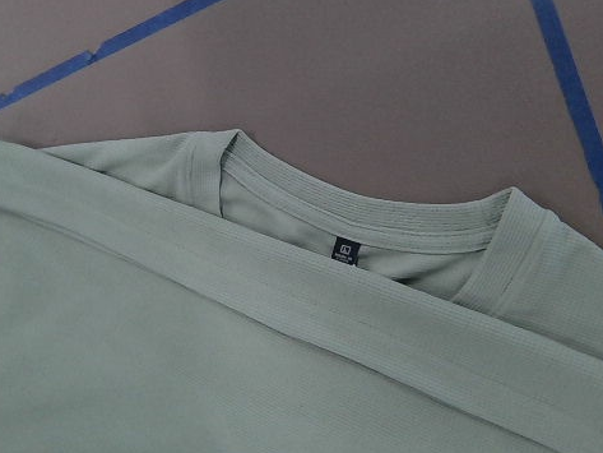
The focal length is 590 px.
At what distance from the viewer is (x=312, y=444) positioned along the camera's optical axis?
351 mm

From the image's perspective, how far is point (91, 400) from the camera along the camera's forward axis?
1.296 ft

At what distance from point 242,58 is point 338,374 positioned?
0.195 metres

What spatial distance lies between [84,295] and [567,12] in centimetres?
33.2

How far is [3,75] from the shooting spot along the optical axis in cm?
40.3

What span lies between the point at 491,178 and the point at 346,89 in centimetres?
9.3

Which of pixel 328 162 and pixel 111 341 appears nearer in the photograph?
pixel 328 162

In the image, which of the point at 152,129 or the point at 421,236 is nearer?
the point at 421,236

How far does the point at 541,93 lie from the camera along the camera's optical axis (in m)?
0.301

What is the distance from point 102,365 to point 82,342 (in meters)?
0.022

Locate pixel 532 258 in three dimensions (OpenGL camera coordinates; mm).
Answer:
(119, -16, -307)

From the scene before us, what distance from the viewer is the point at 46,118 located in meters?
0.393

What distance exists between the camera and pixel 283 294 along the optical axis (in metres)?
0.351

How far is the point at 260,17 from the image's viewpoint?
34.5 cm

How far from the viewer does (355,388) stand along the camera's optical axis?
341 millimetres

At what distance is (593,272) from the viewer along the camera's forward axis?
0.299m

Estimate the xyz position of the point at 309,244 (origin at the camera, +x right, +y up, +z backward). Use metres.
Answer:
(0.004, -0.010, -0.345)

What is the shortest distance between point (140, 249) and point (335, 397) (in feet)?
0.493

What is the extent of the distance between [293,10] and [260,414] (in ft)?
0.788

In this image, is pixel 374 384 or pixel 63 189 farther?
pixel 63 189

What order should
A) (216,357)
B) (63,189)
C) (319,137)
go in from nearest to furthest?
(319,137), (216,357), (63,189)

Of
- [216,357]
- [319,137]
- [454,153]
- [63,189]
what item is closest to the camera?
[454,153]

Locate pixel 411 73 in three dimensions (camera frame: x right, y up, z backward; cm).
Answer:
(6.0, 8.4, -32.0)
